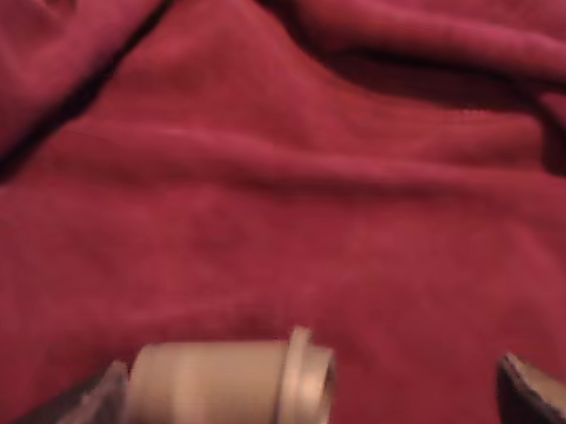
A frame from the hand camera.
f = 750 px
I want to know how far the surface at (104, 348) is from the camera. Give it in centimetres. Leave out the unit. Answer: 18.3
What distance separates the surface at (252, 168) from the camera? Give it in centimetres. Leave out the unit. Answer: 22.9
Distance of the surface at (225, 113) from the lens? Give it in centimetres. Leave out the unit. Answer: 24.8
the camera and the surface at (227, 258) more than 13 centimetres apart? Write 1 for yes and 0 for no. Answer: 1
